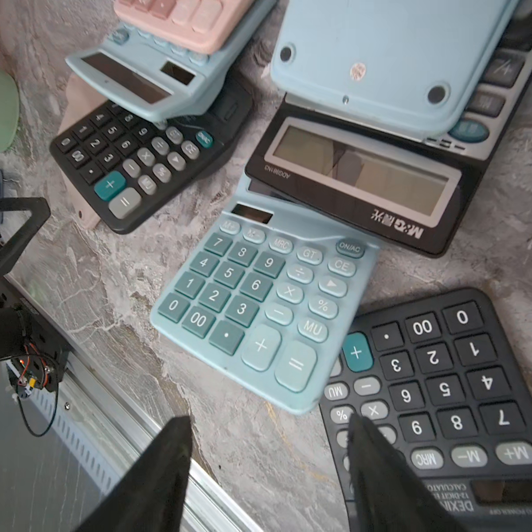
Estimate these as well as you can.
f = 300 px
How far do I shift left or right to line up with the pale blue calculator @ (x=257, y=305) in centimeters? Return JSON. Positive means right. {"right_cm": -1.0}
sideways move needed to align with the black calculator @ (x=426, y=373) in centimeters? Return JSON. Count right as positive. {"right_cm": 9.4}
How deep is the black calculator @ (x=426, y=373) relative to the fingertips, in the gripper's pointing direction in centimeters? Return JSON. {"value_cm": 7.3}
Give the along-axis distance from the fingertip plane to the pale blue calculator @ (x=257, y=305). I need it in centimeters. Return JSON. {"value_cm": 8.5}
